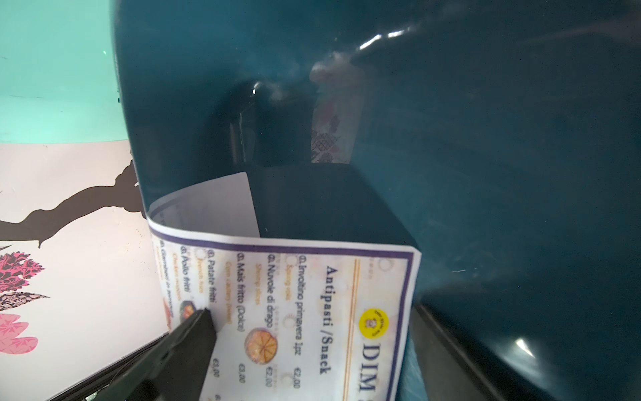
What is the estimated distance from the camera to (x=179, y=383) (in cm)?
6.9

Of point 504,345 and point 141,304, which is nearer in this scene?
point 504,345

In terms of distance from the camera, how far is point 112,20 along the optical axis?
88 millimetres

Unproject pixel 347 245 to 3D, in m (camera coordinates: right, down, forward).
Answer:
(0.014, 0.020, 0.092)

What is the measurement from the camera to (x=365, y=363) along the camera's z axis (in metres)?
0.10

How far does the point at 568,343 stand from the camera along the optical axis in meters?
0.06

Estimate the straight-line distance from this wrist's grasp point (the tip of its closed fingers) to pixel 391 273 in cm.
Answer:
3.8

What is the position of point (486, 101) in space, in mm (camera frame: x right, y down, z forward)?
(50, -25, 65)

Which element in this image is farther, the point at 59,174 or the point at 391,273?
the point at 59,174

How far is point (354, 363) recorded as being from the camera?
10.1 centimetres

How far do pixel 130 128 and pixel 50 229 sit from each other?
2.000ft

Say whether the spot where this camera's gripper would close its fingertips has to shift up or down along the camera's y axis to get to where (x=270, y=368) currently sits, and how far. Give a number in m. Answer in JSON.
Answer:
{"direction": "down", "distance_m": 0.023}

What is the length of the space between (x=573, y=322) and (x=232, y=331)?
4.53 inches

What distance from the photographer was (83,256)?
55.1 centimetres

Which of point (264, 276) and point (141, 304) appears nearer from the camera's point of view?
point (264, 276)

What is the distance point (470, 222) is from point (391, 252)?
0.03 meters

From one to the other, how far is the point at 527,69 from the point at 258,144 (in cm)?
12.7

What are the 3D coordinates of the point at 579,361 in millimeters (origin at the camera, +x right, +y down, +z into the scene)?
(74, 44, 62)

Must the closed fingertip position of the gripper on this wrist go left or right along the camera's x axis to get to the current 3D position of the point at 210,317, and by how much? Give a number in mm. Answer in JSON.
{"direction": "left", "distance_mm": 41}

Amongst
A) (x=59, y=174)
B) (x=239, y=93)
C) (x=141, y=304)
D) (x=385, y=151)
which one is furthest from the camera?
(x=141, y=304)

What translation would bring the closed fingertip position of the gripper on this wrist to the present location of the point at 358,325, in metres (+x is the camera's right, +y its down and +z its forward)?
(0.019, 0.003, 0.002)

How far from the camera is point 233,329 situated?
0.10 meters

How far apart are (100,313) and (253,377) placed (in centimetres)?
80.0

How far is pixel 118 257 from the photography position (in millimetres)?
607

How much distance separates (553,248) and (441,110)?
47 millimetres

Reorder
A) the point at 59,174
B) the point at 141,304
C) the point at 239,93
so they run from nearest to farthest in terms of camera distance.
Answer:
1. the point at 239,93
2. the point at 59,174
3. the point at 141,304

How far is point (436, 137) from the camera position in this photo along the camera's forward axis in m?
0.08
